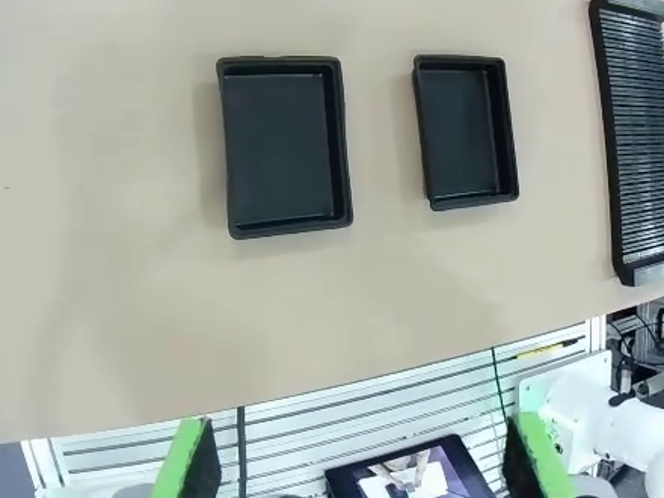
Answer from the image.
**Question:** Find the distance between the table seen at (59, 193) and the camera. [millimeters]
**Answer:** about 516 millimeters

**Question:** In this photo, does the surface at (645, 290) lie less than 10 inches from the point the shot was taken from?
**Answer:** no

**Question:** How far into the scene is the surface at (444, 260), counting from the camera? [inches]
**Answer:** about 26.8 inches

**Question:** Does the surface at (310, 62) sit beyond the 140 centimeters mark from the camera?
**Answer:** no

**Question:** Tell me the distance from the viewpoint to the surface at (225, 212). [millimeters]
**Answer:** about 580 millimeters

